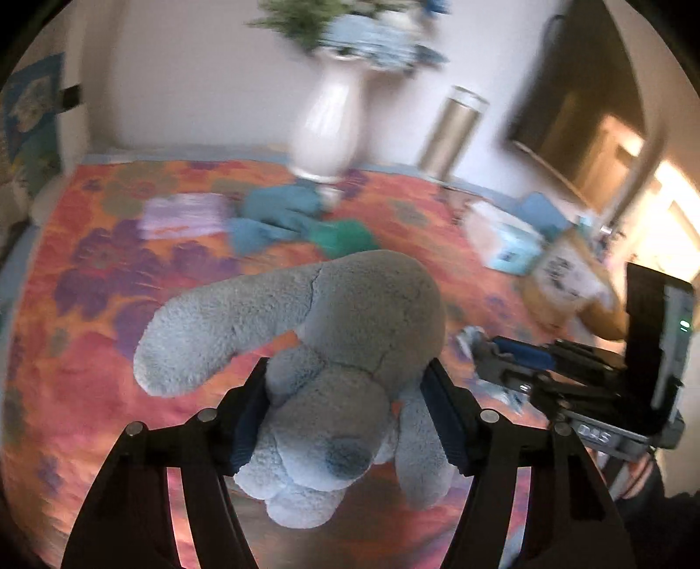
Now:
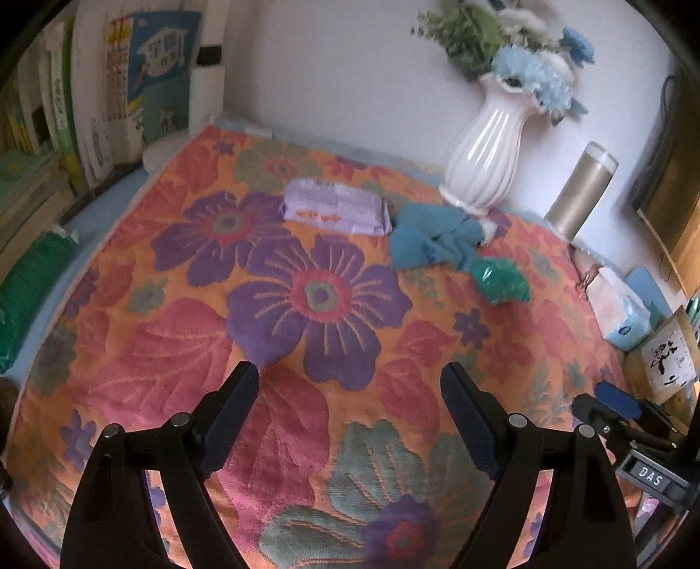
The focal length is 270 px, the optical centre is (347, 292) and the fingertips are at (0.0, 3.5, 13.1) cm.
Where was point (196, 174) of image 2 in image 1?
[74, 219]
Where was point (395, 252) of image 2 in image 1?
[238, 242]
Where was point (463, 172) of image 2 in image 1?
[309, 146]
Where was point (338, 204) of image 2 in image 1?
[185, 213]
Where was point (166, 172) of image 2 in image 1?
[51, 225]
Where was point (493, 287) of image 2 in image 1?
[339, 249]
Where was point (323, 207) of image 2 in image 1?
[173, 220]
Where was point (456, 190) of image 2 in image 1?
[306, 164]
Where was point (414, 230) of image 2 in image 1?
[248, 218]
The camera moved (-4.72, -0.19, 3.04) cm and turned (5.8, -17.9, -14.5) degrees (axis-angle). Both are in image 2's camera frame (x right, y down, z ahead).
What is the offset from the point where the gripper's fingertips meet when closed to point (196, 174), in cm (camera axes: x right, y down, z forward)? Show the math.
In image 1: (74, 219)
Lens distortion: too large to triangulate
Depth ≈ 21.2 cm
Right of the camera ≈ -14.5 cm
Down from the camera ≈ -11.3 cm
Offset = (right, down, depth) - fingertips = (-14.5, -11.3, 21.2) - (0.0, 3.5, 13.1) = (-14.5, -14.8, 8.1) cm
Between the fingers? no
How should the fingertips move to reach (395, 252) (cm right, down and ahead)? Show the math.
In image 1: (238, 242)
Lens distortion: too large to triangulate
Depth ≈ 19.2 cm
Right of the camera = (x - centre x) · depth / focal length = (395 - 347) · 19.2 / 270 = 3.4 cm
Down from the camera = (y - centre y) · depth / focal length = (252 - 292) · 19.2 / 270 = -2.8 cm
Offset = (right, down, depth) - fingertips = (3.4, -2.8, 19.2) - (0.0, 3.5, 13.1) = (3.4, -6.3, 6.1) cm
Between the fingers? no
